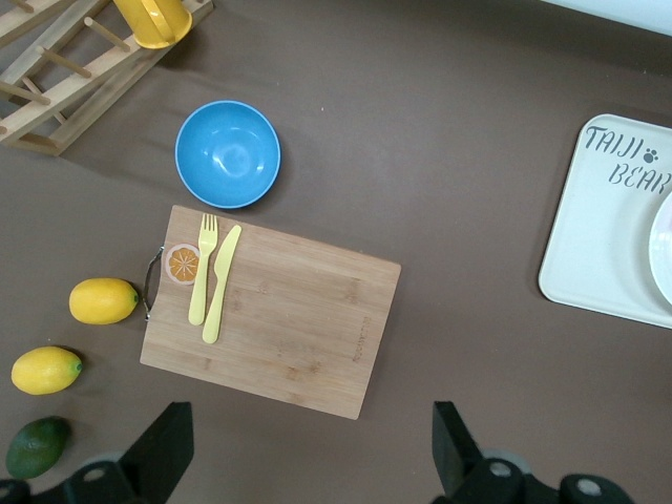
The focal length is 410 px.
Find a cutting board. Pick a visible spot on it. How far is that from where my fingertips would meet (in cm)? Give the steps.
Where the fingertips would meet: at (313, 410), depth ≈ 16.4 cm
Cutting board: at (305, 324), depth ≈ 57.9 cm
Ahead = object depth − fingertip depth = 57.9 − 16.4 = 41.5 cm
Right of the fingertips ≈ -3.9 cm
Down from the fingertips ≈ 3.5 cm
Total distance = √(ahead² + right² + down²) = √(41.5² + (-3.9)² + 3.5²) = 41.8 cm
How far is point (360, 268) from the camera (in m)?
0.570
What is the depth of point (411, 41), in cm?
55.3
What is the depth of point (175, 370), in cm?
58.9
